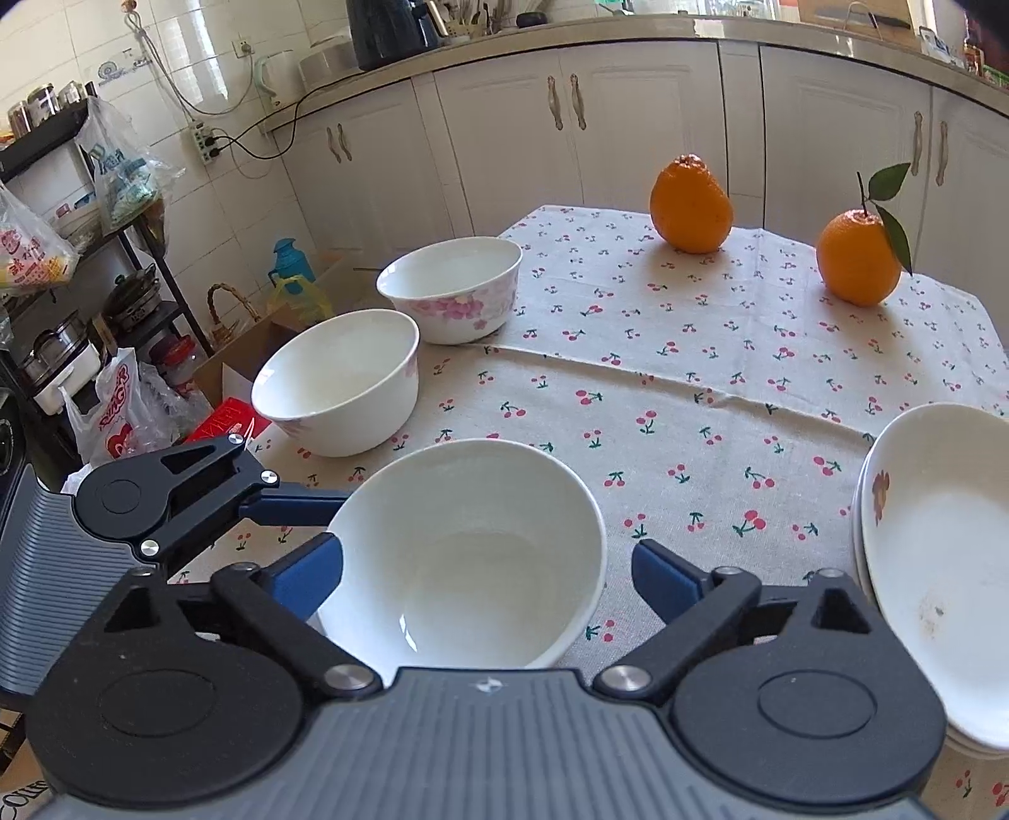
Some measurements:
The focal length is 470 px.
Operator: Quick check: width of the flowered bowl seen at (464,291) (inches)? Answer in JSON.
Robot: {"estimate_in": 3.4}
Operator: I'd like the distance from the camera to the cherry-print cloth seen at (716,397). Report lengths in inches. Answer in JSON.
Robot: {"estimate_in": 10.1}
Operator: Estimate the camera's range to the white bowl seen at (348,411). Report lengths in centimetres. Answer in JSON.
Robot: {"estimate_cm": 24.2}
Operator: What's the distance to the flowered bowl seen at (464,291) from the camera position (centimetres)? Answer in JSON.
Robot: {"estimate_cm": 29.7}
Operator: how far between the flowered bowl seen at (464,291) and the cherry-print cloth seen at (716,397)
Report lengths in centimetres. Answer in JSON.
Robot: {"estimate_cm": 17.2}
